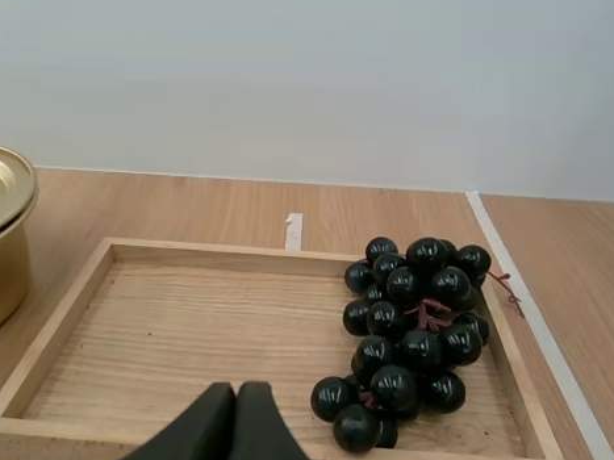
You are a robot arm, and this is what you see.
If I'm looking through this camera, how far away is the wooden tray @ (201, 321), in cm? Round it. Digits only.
30
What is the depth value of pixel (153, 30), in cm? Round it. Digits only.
42
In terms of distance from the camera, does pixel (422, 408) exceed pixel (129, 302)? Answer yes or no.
no
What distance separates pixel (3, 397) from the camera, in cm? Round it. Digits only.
23
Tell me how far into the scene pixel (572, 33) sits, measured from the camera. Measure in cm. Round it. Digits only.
41
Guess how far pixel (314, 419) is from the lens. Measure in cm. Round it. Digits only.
25
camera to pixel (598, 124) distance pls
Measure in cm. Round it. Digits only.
45
